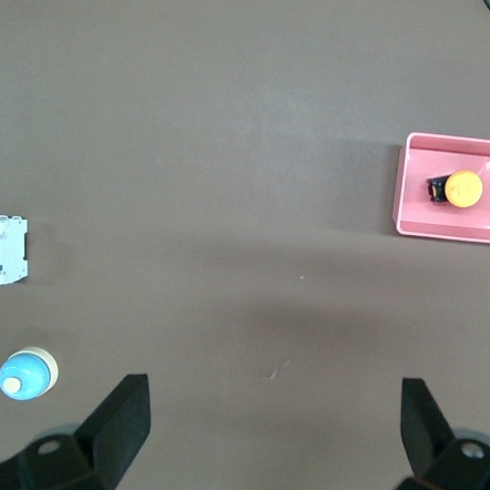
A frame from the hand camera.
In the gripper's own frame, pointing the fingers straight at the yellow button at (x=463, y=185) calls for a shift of 17.6 centimeters right and 7.5 centimeters up.
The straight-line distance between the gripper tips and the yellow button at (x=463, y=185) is 34.9 centimeters.
